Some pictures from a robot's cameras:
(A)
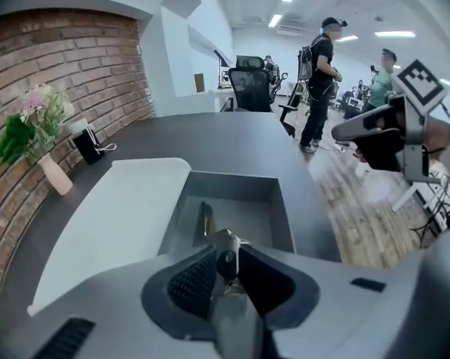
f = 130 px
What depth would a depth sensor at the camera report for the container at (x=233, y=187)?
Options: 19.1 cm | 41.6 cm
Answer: 19.1 cm
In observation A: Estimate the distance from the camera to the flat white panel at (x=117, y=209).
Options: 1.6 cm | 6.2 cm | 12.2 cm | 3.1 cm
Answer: 12.2 cm
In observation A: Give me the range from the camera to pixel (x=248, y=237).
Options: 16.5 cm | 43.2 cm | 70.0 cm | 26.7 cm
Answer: 16.5 cm
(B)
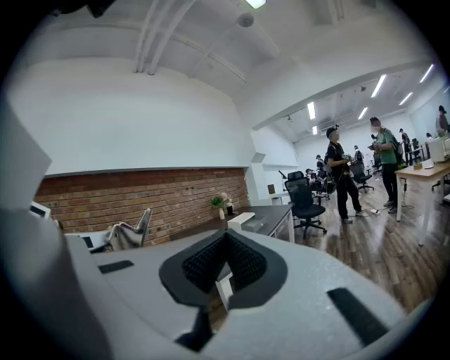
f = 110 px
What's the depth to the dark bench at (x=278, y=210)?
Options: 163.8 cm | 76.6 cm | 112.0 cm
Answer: 112.0 cm
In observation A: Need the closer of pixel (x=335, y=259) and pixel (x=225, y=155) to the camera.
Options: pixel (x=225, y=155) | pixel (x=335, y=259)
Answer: pixel (x=335, y=259)
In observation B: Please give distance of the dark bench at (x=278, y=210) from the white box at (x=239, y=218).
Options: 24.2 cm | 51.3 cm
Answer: 51.3 cm
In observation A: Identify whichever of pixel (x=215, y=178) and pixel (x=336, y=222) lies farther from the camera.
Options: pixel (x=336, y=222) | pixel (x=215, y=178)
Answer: pixel (x=336, y=222)
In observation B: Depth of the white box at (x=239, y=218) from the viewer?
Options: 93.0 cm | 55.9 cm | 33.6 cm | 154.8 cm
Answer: 93.0 cm
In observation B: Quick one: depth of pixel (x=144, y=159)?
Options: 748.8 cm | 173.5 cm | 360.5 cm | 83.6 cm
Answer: 83.6 cm
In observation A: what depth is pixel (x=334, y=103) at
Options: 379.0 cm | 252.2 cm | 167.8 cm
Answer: 379.0 cm
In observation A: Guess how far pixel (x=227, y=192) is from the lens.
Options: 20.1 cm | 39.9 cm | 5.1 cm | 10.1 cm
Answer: 20.1 cm
